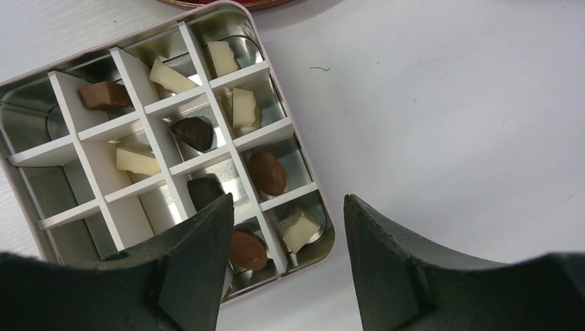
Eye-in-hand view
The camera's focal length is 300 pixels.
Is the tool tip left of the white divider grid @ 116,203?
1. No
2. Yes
1. No
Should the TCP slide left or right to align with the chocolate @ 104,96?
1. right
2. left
2. left
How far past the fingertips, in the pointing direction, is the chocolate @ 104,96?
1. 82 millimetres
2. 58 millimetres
1. 82 millimetres
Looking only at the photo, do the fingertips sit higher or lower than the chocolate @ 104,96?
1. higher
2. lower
2. lower
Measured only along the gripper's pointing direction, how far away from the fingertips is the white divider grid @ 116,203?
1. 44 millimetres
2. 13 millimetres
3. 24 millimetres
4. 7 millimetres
3. 24 millimetres
